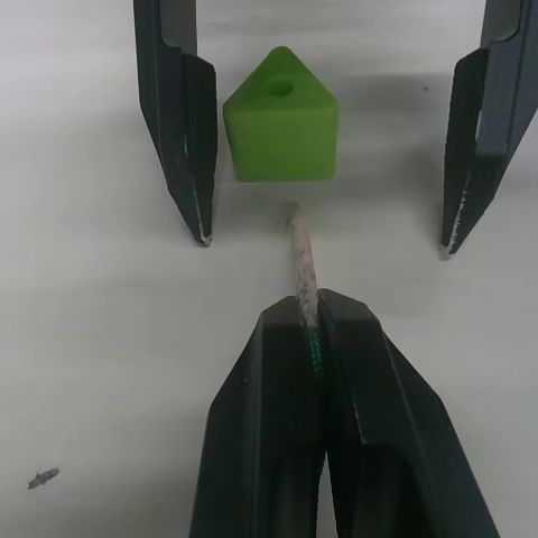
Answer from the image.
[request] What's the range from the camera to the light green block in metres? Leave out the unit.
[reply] 0.119
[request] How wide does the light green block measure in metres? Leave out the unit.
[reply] 0.031
